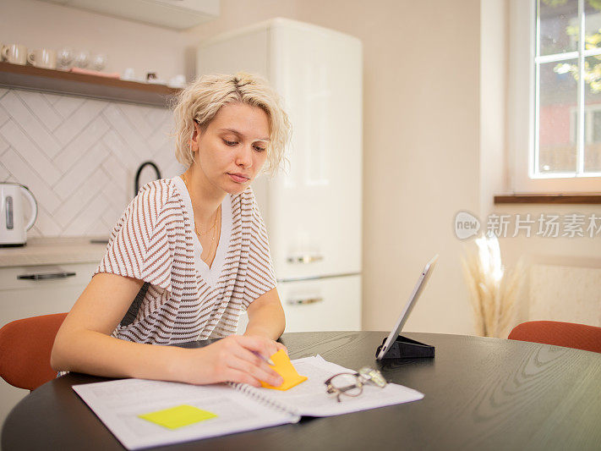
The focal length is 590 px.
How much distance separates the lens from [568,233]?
8.38 feet

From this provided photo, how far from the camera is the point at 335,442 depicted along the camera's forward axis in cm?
75

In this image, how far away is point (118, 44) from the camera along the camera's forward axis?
3.03 metres

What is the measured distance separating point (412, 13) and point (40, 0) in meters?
1.85

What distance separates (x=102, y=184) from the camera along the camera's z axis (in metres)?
2.98

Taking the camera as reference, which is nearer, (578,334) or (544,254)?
(578,334)

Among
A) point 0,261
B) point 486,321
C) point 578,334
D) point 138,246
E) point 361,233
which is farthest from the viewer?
point 361,233

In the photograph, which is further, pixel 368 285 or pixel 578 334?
pixel 368 285

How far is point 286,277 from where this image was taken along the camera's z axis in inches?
110

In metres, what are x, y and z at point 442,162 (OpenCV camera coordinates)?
(0.72, -0.32, 2.96)

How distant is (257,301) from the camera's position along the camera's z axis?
4.96 ft

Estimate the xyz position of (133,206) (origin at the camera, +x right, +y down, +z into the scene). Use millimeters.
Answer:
(-365, -41, 1290)

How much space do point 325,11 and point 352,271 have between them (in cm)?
166

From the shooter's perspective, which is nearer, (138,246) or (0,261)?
(138,246)

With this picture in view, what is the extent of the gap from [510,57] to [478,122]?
40cm

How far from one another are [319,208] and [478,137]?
32.9 inches

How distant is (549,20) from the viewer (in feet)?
9.09

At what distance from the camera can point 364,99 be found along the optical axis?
3363 millimetres

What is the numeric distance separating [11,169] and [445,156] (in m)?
2.08

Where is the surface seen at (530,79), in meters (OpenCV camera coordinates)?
(1.11, -0.71, 2.83)

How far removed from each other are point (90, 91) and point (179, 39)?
68cm

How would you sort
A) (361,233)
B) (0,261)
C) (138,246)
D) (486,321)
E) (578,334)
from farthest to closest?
(361,233), (486,321), (0,261), (578,334), (138,246)

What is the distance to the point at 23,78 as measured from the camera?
8.36 feet
